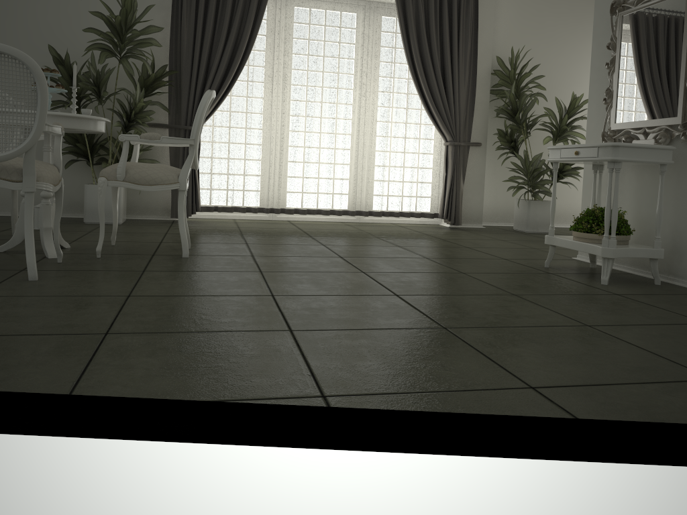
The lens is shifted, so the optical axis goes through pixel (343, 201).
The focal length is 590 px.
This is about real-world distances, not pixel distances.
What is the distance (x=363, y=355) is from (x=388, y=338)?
21cm

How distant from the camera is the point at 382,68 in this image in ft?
21.1

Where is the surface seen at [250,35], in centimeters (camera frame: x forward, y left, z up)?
(599, 94, 168)

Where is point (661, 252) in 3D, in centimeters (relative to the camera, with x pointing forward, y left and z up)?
(340, -182, -29)

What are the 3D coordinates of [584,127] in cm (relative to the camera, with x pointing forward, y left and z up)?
(741, -301, 92)

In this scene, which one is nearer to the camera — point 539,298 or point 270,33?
point 539,298

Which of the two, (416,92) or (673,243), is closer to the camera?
(673,243)

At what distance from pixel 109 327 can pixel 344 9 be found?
501cm

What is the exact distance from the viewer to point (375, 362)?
1792 millimetres

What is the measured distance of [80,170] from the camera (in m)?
5.85

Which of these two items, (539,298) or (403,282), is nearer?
(539,298)

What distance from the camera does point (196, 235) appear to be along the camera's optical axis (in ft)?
15.9

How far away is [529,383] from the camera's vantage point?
1.66 metres

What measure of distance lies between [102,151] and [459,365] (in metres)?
5.03

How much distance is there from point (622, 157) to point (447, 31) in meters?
3.46

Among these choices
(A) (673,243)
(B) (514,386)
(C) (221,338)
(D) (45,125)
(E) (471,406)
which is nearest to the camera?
(E) (471,406)

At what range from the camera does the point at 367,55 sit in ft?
21.0

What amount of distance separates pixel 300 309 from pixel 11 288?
1.28 meters

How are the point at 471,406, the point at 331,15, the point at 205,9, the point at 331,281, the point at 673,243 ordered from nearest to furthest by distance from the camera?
the point at 471,406, the point at 331,281, the point at 673,243, the point at 205,9, the point at 331,15

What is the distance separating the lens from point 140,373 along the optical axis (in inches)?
63.4

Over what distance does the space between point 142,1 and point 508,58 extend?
4.18 meters

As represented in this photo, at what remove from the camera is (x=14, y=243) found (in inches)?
139

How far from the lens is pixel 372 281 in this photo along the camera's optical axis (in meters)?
3.13
